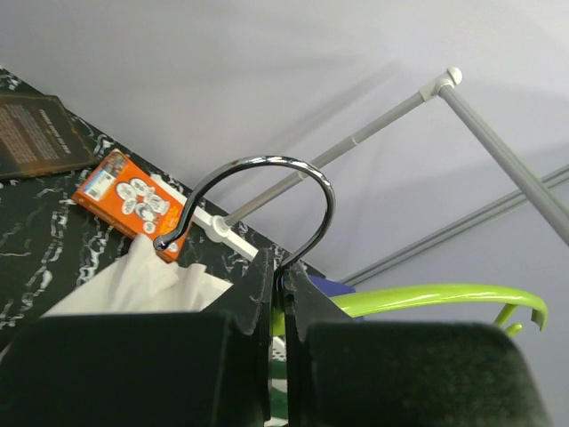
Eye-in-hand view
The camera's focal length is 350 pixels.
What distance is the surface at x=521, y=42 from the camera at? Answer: 62.5 cm.
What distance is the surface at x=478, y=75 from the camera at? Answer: 66.9 cm.
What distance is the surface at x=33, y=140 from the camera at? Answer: 54.4 cm.
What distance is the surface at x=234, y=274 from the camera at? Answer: 78.2 cm.
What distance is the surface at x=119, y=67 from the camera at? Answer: 59.8 cm.
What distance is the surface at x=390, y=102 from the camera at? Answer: 69.9 cm.
